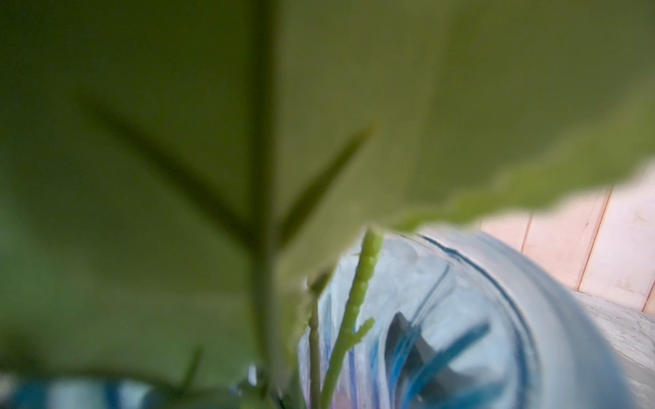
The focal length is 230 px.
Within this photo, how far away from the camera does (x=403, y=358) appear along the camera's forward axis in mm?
358

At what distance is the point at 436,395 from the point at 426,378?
22 millimetres

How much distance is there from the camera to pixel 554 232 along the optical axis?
39.2 cm

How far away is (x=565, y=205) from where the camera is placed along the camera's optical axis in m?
0.377

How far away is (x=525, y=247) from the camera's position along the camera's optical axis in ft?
1.389

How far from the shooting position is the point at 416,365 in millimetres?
341

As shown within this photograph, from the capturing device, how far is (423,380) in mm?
318

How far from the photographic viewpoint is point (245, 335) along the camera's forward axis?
0.298ft

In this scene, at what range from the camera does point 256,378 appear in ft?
0.236

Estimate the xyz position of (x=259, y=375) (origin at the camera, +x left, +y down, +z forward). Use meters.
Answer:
(0.018, 0.058, 0.081)

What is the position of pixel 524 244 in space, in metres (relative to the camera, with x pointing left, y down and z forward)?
(-0.398, 0.078, 0.424)

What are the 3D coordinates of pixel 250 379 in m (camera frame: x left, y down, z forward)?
(0.017, 0.048, 0.066)

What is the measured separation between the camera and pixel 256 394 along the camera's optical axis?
0.263ft
